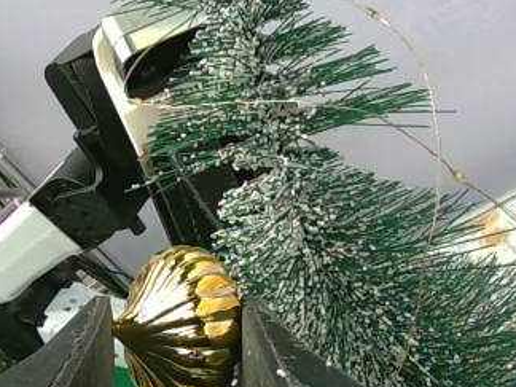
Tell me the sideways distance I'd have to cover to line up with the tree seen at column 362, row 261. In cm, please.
right: 5.4cm

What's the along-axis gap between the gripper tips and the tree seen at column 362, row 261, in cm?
2.7cm

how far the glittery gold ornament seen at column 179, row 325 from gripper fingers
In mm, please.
18mm

